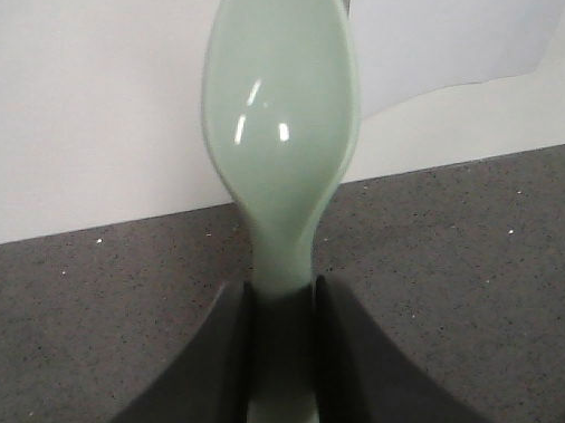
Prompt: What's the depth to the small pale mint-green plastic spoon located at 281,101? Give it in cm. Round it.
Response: 12 centimeters, roughly.

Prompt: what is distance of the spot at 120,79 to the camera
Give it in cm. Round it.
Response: That's 44 centimeters.

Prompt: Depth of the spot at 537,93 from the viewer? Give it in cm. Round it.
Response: 54 centimeters or so.

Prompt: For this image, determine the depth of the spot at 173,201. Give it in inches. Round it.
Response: Looks like 23 inches.

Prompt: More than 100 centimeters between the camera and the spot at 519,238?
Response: no

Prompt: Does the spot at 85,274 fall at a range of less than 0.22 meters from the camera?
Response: no

